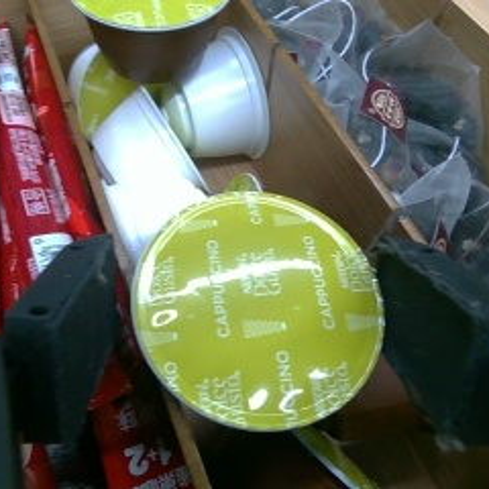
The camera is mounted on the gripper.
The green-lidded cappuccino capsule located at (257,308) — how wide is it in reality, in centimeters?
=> Approximately 4.8 cm
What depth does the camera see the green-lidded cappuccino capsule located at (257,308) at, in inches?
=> Approximately 3.3 in
